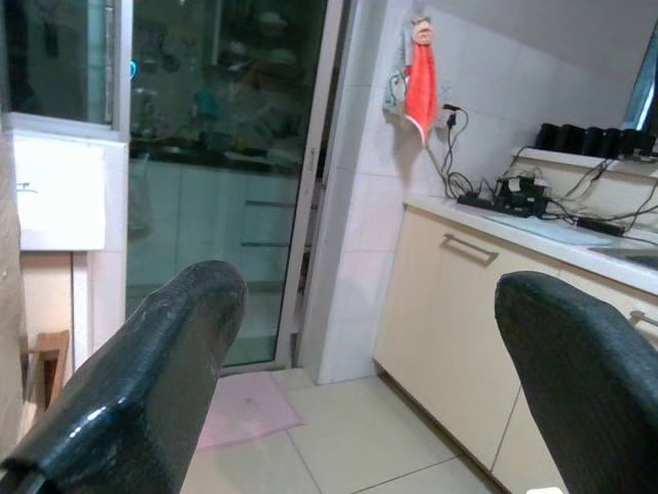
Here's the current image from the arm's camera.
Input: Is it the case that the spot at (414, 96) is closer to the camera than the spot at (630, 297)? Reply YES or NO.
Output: NO
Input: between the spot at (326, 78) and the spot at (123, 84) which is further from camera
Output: the spot at (326, 78)
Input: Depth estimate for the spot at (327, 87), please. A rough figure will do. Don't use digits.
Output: one hundred thirty centimetres
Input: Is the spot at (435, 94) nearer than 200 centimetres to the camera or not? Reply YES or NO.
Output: YES
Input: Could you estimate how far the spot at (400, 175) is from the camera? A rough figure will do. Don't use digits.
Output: one hundred thirty-five centimetres
